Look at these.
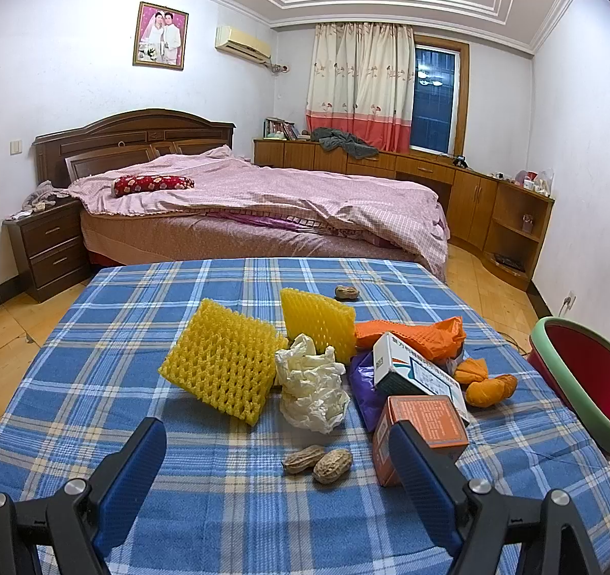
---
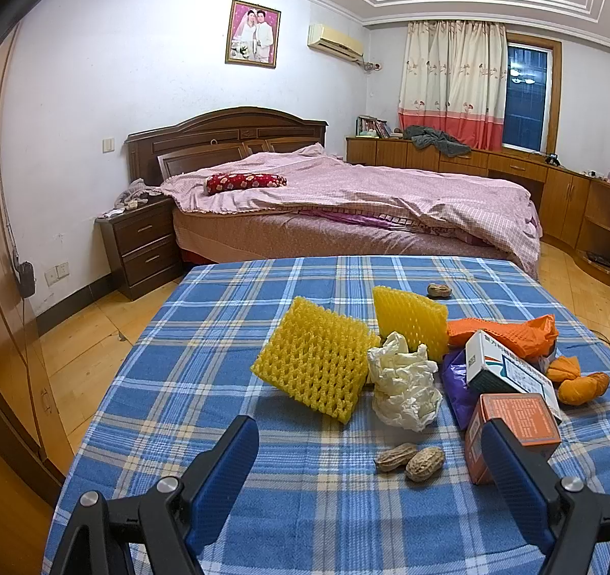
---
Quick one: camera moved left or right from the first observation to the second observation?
left
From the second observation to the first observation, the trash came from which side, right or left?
right
